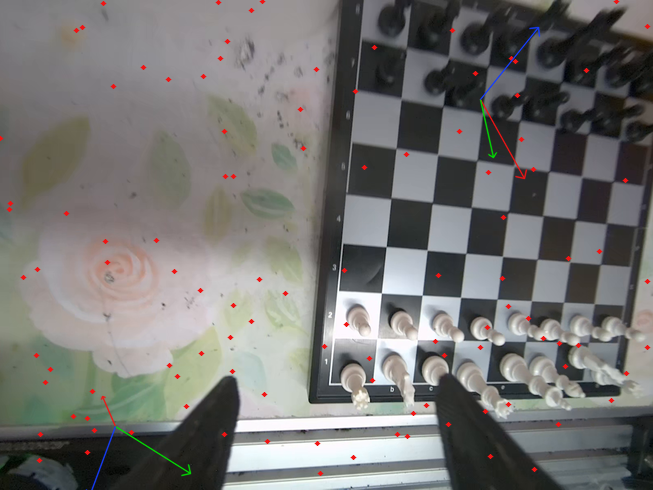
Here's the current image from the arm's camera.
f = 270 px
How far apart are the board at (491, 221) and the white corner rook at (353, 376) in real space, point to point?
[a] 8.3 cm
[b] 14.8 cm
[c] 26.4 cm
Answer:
b
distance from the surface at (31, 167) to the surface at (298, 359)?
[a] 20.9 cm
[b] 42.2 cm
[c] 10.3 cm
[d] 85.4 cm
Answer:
a
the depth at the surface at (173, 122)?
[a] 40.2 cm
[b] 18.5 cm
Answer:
b
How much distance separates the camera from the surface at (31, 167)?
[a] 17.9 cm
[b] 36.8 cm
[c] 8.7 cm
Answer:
a
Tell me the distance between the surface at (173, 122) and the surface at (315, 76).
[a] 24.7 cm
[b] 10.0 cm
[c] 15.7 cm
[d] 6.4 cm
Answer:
b
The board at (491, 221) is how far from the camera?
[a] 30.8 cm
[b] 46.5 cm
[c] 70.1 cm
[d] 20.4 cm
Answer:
d
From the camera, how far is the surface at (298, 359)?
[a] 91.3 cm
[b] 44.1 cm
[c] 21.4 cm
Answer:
c
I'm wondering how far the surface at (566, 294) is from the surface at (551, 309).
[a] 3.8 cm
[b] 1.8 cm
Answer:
b
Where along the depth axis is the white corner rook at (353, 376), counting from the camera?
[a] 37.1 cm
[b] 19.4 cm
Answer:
b
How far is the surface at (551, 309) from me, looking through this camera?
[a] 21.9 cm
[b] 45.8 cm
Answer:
a
